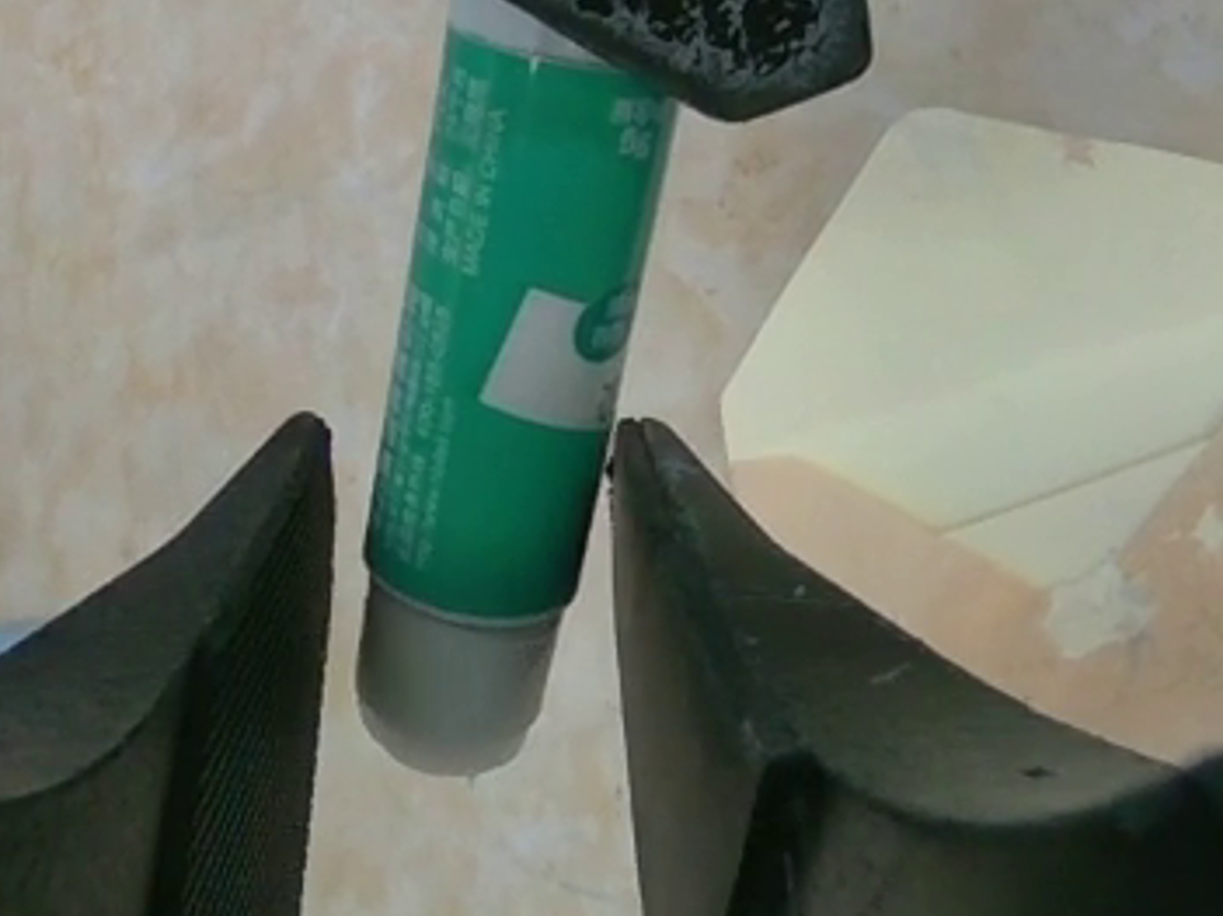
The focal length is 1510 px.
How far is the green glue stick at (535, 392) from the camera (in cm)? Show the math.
True size ≈ 1.8 cm
Opposite edges: (395, 369), (615, 405)
Size in the image = √((615 - 395)² + (405 - 369)²) = 223 px
Distance from the camera = focal length · true size / size in the image = 1510 · 1.8 / 223 = 12.2 cm
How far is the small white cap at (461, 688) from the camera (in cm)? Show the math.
True size ≈ 1.6 cm
Opposite edges: (358, 670), (540, 702)
Size in the image = √((540 - 358)² + (702 - 670)²) = 185 px
Distance from the camera = focal length · true size / size in the image = 1510 · 1.6 / 185 = 13.1 cm
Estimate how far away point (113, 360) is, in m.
0.594
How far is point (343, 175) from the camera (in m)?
0.520
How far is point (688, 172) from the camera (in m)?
0.420
